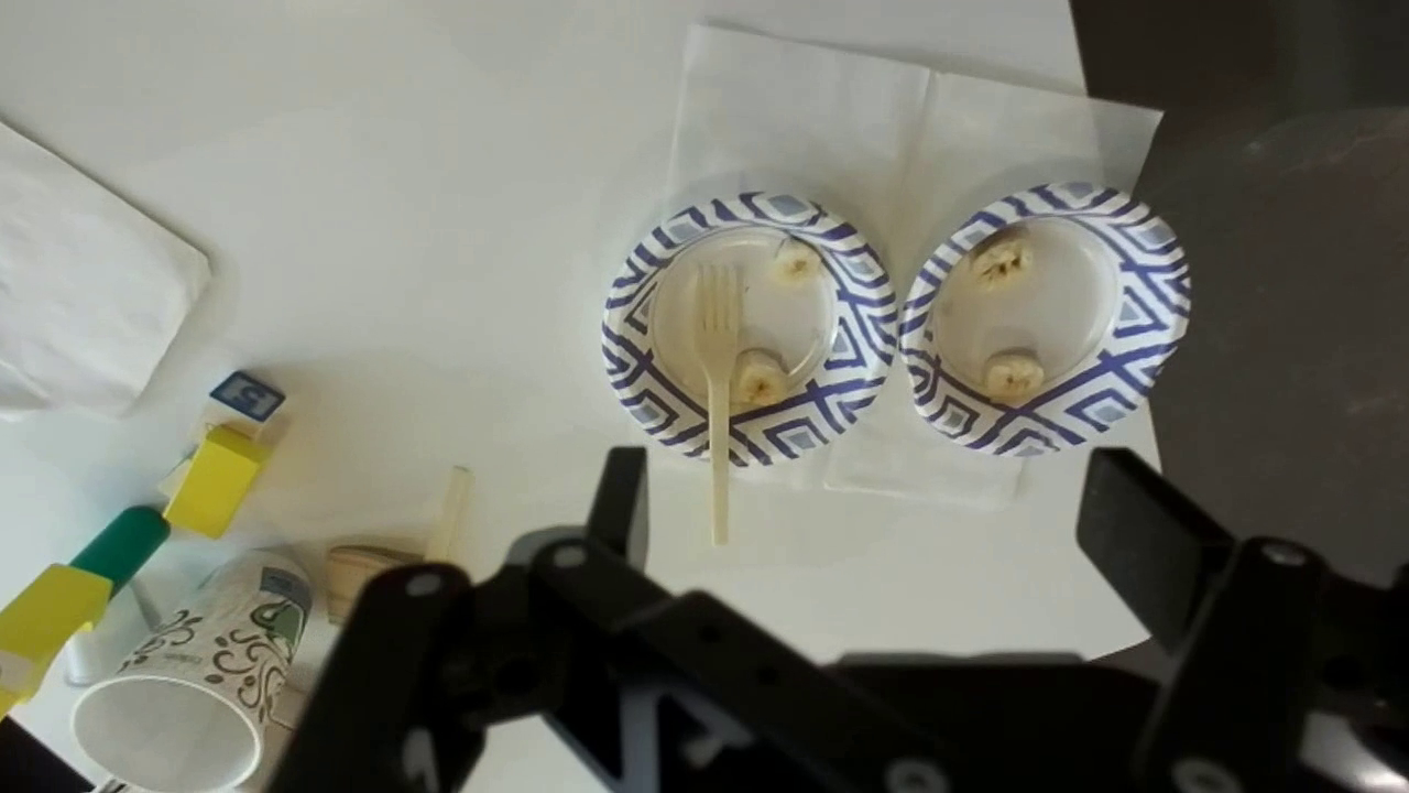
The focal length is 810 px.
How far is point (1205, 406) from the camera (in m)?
1.292
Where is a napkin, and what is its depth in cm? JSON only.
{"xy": [105, 276], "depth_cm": 40.8}
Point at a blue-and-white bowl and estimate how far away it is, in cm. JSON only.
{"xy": [1088, 398], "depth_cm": 44.9}
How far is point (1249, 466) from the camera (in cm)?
135.0
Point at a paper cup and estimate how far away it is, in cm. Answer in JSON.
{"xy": [168, 719], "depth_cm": 41.7}
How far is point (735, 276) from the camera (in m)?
0.425
